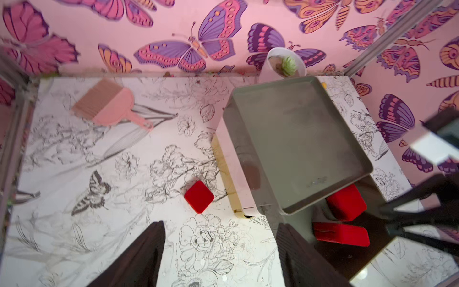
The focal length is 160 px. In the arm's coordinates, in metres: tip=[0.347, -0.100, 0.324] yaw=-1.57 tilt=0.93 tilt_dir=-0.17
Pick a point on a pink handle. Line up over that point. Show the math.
Pink handle: at (133, 117)
Going straight down, the gripper lands at: (191, 225)
Error right in the picture ≈ -0.177 m
Error up in the picture ≈ 0.250 m
Picture right, in the arm's axes = (cos(yaw), sin(yaw)) = (cos(-1.57), sin(-1.57)) = (0.001, -1.000)
Picture up, in the arm's axes = (-sin(yaw), cos(yaw)) = (1.000, 0.001)
Move = error right · picture right + error up · picture up = -0.177 · (0.001, -1.000) + 0.250 · (1.000, 0.001) = (0.250, 0.177) m
Goal = tip + move = (0.347, -0.100) + (0.250, 0.177) = (0.597, 0.077) m
Distance to move = √(0.250² + 0.177²) = 0.306 m
Lined up already (within 0.02 m)? 0.306 ≥ 0.02, so no
